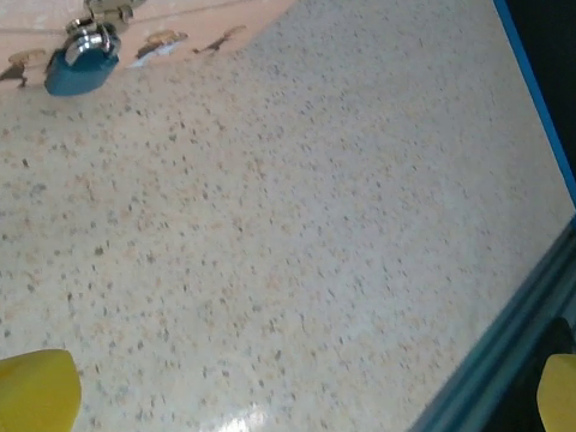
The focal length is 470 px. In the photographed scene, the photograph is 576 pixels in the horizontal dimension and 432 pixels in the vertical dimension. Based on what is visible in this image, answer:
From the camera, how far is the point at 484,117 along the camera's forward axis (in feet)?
1.55

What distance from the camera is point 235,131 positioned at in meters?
0.27

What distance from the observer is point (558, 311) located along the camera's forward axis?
0.49m

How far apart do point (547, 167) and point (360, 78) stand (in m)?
0.32

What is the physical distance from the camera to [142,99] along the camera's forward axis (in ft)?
0.79

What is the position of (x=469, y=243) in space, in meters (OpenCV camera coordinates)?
(0.160, 0.024, 0.405)

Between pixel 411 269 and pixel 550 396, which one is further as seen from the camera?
pixel 411 269

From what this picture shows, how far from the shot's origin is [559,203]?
0.55 metres

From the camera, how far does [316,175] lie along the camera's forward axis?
307 mm

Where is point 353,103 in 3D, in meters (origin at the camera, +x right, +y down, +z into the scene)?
(0.049, -0.084, 0.346)

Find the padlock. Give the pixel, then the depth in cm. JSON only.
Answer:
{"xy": [81, 65], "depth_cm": 18.4}

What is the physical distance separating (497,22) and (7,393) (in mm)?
613

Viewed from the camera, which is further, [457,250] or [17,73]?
[457,250]

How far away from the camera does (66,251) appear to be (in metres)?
0.20

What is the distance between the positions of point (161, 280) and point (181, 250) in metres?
0.02

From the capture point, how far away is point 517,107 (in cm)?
53.1

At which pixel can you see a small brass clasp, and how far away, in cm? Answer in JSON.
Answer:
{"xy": [115, 5], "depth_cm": 16.3}

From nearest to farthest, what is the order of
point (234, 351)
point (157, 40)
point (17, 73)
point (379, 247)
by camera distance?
point (17, 73) < point (157, 40) < point (234, 351) < point (379, 247)

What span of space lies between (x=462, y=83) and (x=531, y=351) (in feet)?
0.87
